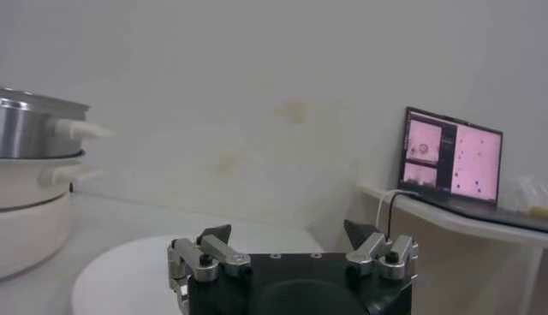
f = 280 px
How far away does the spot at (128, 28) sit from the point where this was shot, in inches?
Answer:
27.6in
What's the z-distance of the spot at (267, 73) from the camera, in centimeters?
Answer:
76.6cm
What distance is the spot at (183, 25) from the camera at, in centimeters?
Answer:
71.9cm
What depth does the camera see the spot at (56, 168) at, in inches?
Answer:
13.7in
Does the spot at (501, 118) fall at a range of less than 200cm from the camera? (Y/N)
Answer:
Y
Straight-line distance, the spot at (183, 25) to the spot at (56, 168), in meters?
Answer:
0.518m
